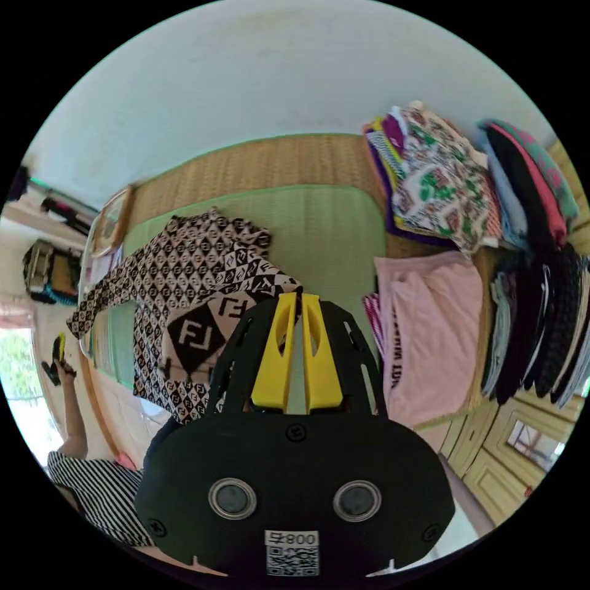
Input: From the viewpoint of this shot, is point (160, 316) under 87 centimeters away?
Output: Yep.
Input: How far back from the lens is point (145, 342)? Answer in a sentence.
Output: It's 38.0 centimeters away.
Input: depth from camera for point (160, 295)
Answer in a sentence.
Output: It's 37.3 centimeters away.
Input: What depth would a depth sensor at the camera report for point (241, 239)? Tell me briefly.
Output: 34.1 centimeters.
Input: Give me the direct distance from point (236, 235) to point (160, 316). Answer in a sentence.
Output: They're about 29.3 centimeters apart.
